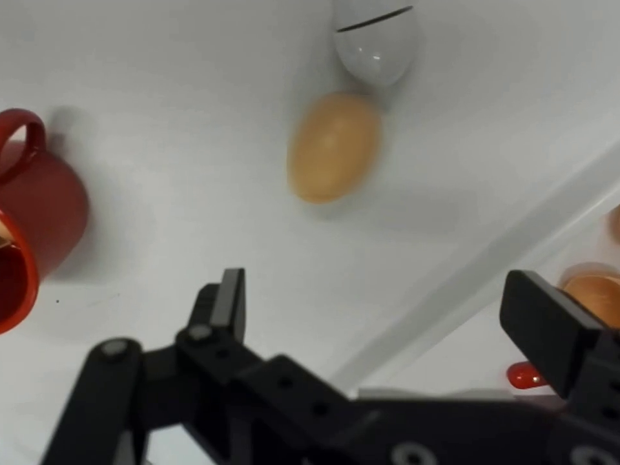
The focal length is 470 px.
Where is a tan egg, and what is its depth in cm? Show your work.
Location: (333, 148)
Edges: (305, 200), (362, 96)
Apparent span = sqrt((362 - 305)**2 + (200 - 96)**2) = 119 px
True span ~ 6.2 cm
Depth = focal length * true span / apparent span = 470 * 6.2 / 119 = 24.5 cm
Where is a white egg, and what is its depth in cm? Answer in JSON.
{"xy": [376, 51], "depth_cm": 22.6}
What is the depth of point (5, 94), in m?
0.273
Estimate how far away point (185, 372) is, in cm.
11.0
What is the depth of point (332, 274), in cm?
32.3
